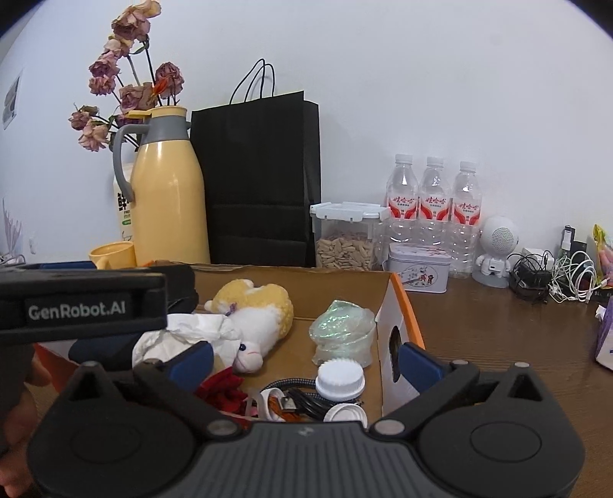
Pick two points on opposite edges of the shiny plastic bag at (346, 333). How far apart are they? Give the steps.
Real span ≈ 5.9 cm
Opposite edges: (309, 331), (374, 335)
Span in pixels = sqrt((374 - 309)^2 + (335 - 331)^2) = 65 px
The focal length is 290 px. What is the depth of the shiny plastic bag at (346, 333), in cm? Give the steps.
Distance = focal length * real span / span in pixels = 290 * 5.9 / 65 = 26.3 cm
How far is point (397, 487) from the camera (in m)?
0.038
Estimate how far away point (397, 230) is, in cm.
49.8
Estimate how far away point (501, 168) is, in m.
0.446
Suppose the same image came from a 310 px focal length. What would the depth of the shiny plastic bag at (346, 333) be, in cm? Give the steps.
Distance = focal length * real span / span in pixels = 310 * 5.9 / 65 = 28.1 cm
